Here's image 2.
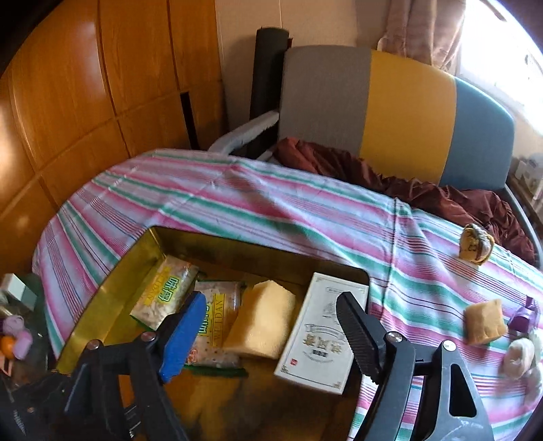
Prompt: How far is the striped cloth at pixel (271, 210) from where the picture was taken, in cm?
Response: 31

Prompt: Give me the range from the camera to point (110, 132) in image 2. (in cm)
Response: 57

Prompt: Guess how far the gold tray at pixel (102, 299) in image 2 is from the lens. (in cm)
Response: 18

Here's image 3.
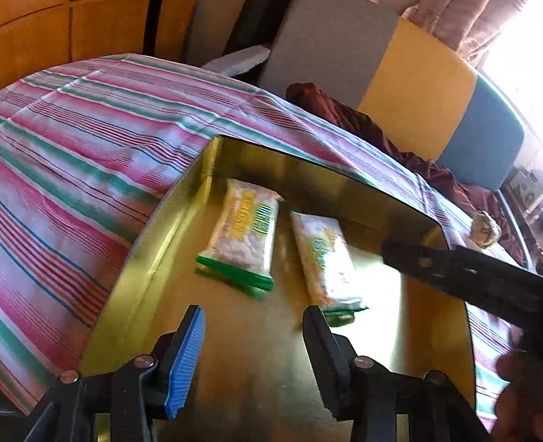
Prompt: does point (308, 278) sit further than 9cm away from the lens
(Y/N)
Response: Y

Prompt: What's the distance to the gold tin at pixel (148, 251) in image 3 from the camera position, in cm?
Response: 16

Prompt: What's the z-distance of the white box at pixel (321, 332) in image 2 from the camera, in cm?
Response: 14

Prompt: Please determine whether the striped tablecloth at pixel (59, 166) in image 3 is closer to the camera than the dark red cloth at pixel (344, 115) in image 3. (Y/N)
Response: Y

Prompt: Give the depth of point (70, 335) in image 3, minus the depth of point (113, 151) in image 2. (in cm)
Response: -49

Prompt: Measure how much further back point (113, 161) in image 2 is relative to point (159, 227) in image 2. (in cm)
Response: 39

